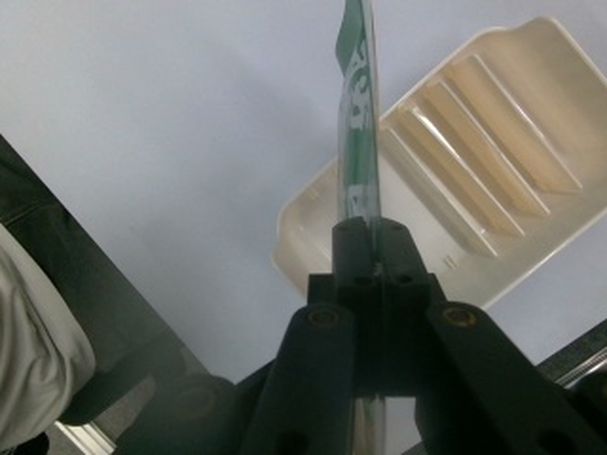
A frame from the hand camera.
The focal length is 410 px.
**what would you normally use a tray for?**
it's normally used for holding or carrying things.

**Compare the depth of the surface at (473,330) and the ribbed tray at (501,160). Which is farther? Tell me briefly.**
The ribbed tray at (501,160).

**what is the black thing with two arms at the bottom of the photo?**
it's the gripper, with its jaws closed together.

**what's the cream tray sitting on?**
a pale table

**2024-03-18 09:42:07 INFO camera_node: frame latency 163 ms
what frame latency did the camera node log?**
it logged a frame latency of 163 ms.

